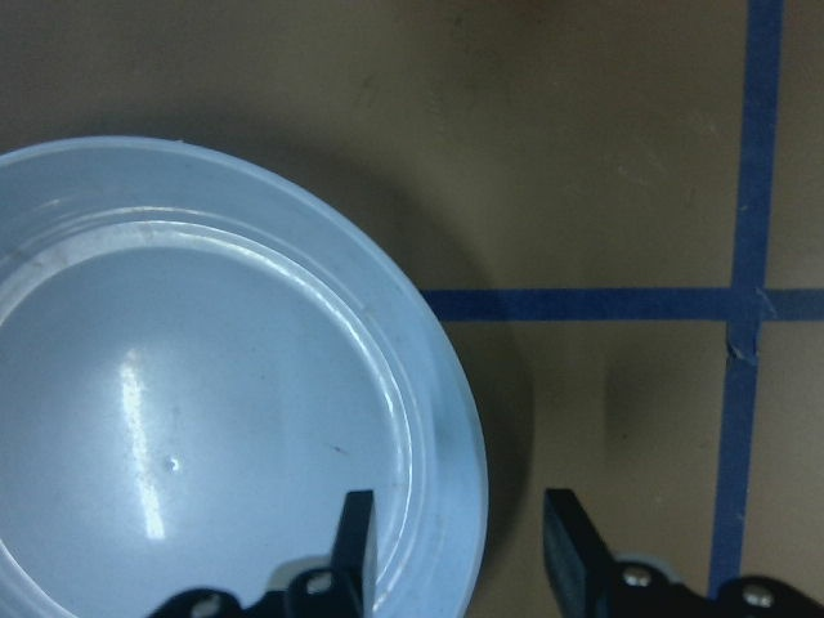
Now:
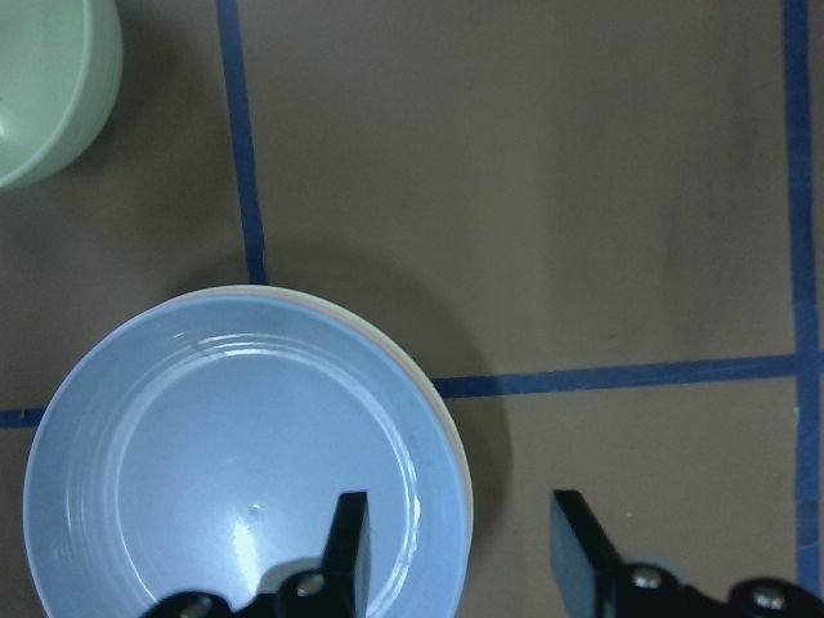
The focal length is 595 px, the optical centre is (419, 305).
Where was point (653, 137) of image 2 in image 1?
out of view
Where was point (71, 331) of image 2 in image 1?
out of view
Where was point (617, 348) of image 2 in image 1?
out of view
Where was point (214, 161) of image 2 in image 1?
out of view
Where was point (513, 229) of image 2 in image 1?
out of view
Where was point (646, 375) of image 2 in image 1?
out of view
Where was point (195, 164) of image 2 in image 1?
out of view
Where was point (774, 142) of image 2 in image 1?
out of view
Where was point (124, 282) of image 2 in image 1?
out of view
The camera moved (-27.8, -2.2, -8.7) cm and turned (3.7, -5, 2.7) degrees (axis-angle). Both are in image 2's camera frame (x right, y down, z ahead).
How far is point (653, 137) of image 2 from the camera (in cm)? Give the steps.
Match in image 1: out of view, so can't triangulate
Estimated depth ≈ 28.1 cm
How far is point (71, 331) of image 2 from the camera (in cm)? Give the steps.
Match in image 1: out of view, so can't triangulate
Estimated depth ≈ 32.5 cm
